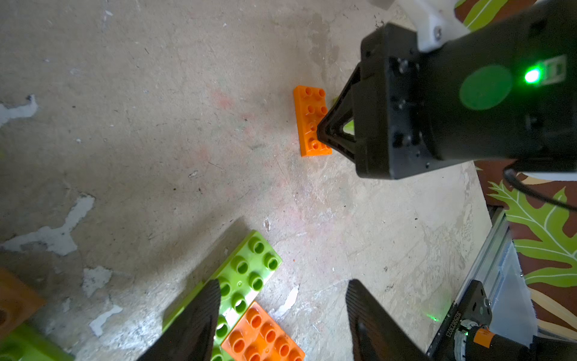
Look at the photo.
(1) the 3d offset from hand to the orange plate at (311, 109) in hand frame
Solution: Roughly 2 cm right, 5 cm up and 14 cm forward.
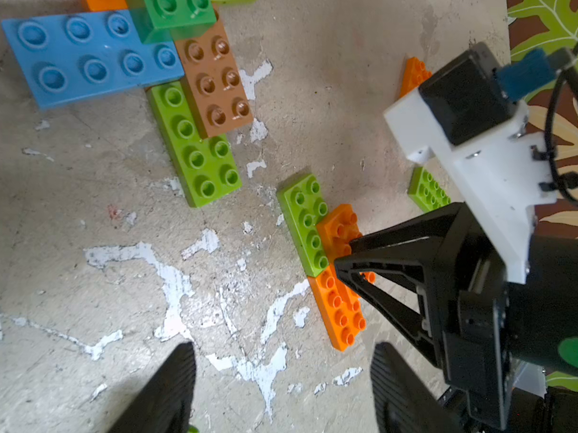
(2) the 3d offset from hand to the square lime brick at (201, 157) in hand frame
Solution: Roughly 5 cm left, 2 cm up and 10 cm forward.
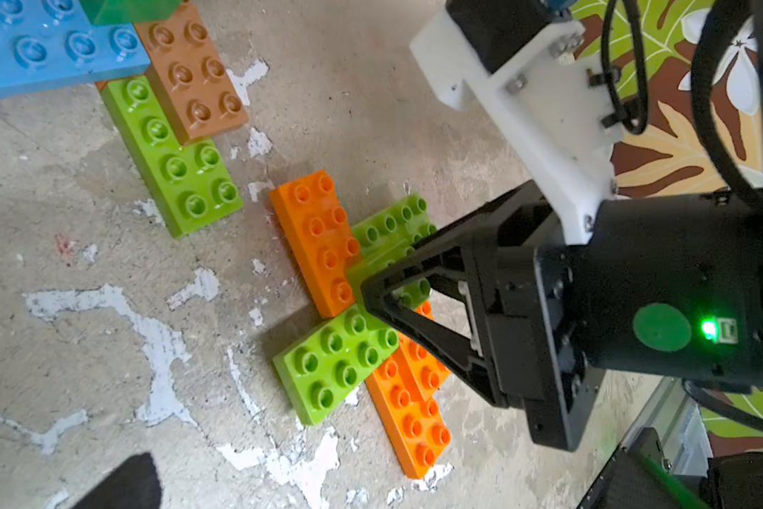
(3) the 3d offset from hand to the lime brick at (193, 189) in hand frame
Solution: Roughly 8 cm left, 1 cm up and 12 cm forward.
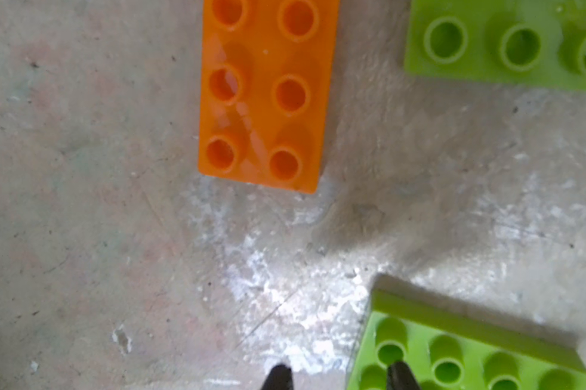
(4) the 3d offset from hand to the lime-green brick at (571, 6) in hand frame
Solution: Roughly 5 cm right, 8 cm up and 3 cm forward.
